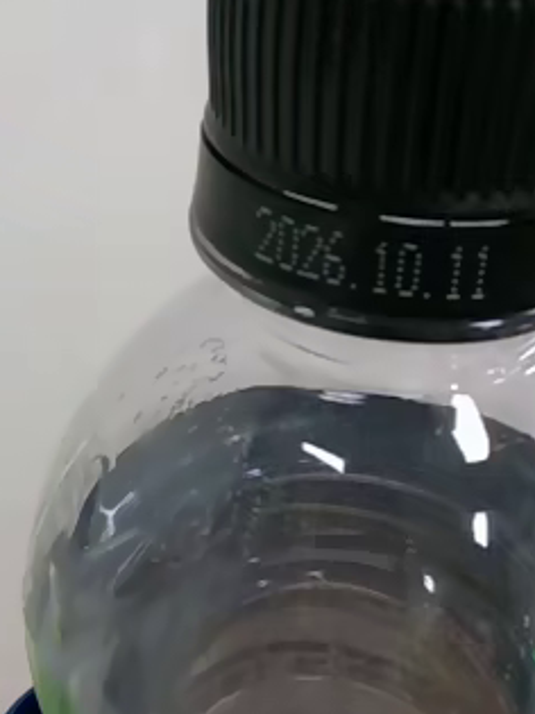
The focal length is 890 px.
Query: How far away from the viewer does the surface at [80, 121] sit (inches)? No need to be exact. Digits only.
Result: 12
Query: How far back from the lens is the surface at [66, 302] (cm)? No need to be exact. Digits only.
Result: 32
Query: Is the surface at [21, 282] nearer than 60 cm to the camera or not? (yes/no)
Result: yes
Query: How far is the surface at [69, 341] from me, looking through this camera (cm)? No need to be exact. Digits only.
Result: 33
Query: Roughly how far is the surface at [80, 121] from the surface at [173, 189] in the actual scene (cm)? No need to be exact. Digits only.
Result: 4
